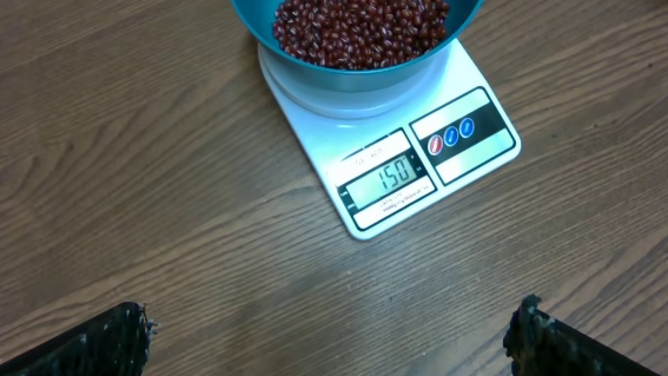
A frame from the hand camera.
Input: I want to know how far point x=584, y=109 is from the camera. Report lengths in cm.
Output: around 31.8 centimeters
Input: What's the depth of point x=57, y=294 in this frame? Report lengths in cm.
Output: around 29.7 centimeters
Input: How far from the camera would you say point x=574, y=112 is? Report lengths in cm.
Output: around 31.7 centimeters
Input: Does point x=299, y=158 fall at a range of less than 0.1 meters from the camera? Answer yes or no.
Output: no
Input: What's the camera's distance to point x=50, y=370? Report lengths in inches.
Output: around 2.6 inches
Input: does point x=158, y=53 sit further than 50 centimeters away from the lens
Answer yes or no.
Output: no
